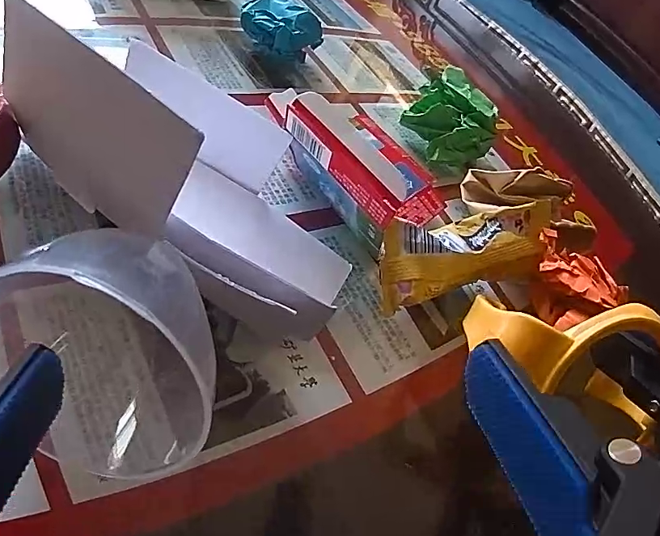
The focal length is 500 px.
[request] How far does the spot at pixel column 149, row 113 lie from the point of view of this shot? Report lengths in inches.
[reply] 4.0 in
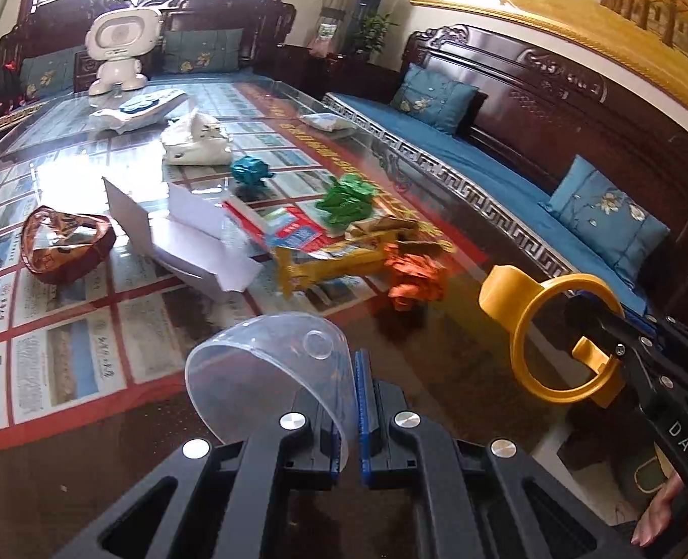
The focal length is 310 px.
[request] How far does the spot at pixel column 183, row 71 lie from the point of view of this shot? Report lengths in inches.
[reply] 55.2 in
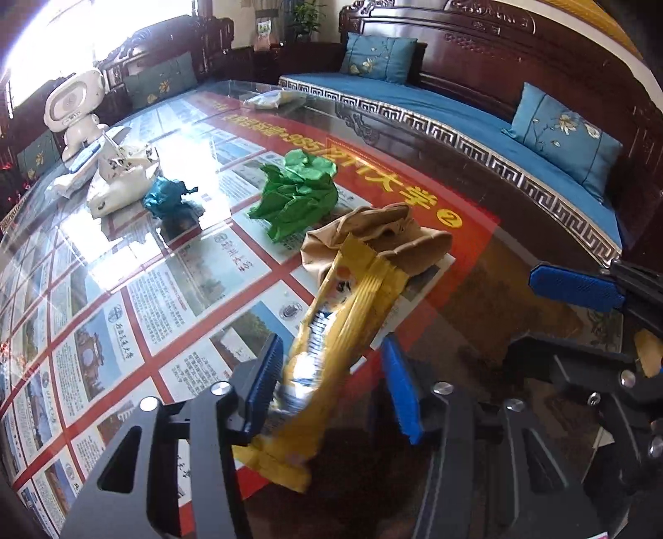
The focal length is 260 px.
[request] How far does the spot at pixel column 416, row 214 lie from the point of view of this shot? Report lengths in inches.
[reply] 8.2 in
